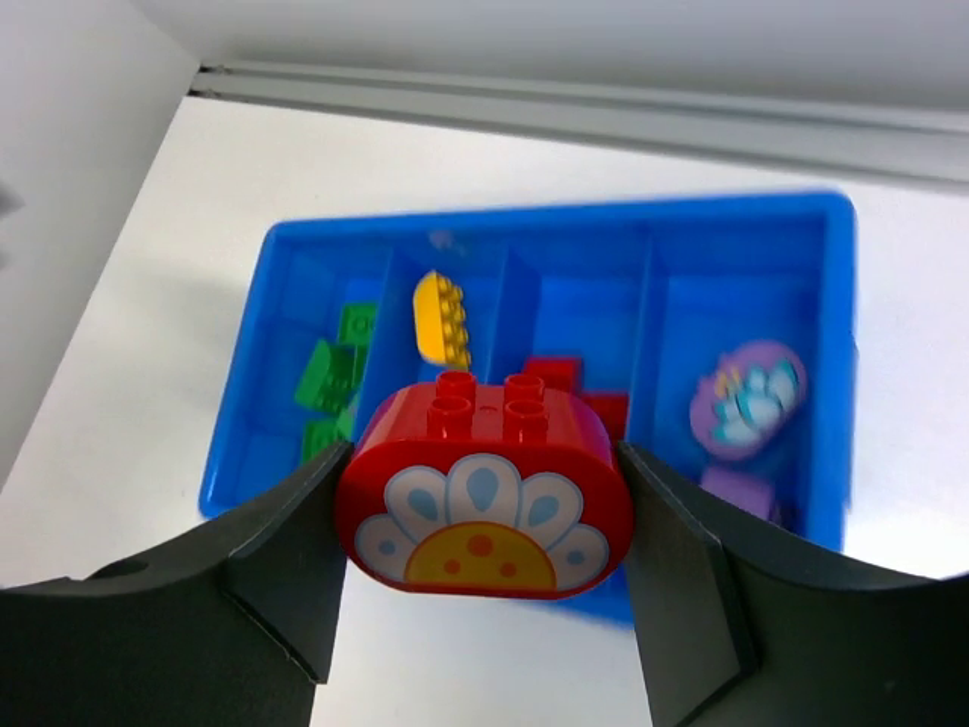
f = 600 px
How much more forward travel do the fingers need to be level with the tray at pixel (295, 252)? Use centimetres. That'd be 25.6 centimetres.
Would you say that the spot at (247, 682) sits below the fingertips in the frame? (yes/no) Yes.
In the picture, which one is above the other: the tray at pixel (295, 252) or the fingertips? The tray at pixel (295, 252) appears above the fingertips in the picture.
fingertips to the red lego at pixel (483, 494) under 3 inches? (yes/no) Yes.
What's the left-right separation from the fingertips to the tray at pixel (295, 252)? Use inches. My estimate is 5.3 inches to the left.
